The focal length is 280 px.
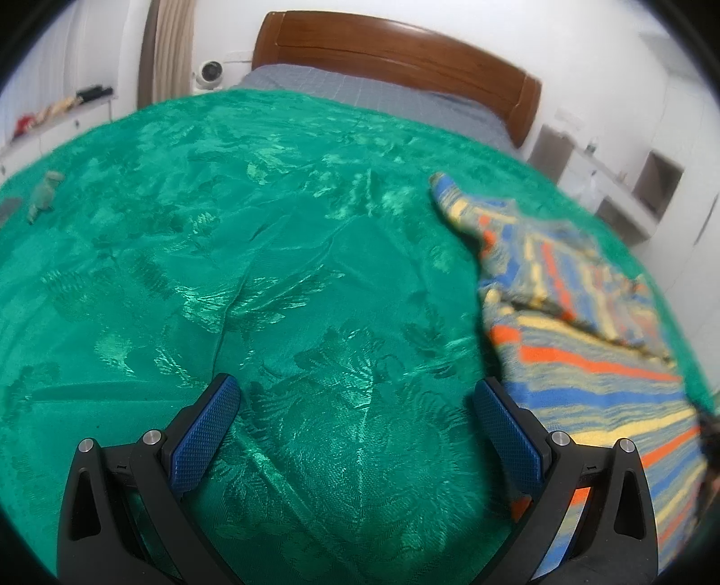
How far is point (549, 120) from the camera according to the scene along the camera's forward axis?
1.301 m

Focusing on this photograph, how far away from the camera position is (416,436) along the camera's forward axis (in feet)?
0.306

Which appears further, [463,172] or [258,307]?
[463,172]

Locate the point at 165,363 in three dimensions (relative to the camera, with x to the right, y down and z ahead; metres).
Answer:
(-0.075, 0.026, 0.087)

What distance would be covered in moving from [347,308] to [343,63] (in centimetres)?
172.4

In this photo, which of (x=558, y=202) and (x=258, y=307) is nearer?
(x=258, y=307)

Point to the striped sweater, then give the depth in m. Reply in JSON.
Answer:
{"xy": [581, 342], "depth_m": 0.142}

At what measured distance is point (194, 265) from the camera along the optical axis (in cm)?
12.2

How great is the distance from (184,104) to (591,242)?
89.4 cm

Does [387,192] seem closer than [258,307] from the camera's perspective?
No

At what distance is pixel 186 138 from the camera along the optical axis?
10.10 inches

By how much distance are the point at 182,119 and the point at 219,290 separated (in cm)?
44.2

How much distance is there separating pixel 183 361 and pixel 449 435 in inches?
4.28

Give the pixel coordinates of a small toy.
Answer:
[43, 198]

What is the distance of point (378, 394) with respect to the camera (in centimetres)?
10.2

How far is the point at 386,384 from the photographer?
106 millimetres

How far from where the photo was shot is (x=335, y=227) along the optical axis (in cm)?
17.0

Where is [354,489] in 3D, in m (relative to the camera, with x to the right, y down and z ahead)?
(-0.001, 0.064, 0.076)

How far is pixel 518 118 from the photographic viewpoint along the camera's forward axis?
4.124 feet
